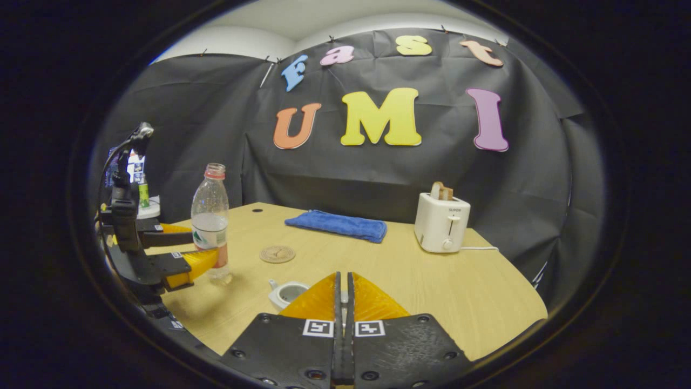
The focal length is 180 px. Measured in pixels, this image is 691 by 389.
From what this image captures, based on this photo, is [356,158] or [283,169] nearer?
[356,158]

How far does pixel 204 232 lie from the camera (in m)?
0.180

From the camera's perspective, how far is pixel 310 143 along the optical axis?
824mm

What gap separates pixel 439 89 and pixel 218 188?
2.686 ft

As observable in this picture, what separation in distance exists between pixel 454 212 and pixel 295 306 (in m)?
0.436

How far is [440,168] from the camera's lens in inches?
22.47

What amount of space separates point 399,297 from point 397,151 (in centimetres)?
58.2

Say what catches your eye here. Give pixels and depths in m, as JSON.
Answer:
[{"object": "round coaster", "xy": [277, 253], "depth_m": 0.395}, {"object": "teapot", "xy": [287, 293], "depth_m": 0.200}, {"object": "folded blue cloth", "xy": [337, 225], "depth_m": 0.592}, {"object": "bottle", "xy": [210, 221], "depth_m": 0.187}, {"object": "white toaster", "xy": [441, 229], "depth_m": 0.406}]

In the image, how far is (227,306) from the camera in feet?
0.594

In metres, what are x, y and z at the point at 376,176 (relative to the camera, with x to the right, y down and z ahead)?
(0.119, -0.102, 0.696)

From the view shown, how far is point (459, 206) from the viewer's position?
0.380 metres

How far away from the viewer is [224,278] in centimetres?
21.2

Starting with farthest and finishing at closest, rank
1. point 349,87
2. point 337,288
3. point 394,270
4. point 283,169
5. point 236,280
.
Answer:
point 283,169 > point 349,87 > point 394,270 > point 236,280 > point 337,288

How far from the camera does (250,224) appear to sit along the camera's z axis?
0.585 meters

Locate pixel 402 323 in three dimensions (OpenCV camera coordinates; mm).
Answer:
(28, 70, 61)

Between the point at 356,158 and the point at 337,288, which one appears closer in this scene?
the point at 337,288

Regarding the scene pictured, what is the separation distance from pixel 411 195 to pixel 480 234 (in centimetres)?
37.2

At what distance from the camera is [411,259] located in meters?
0.408
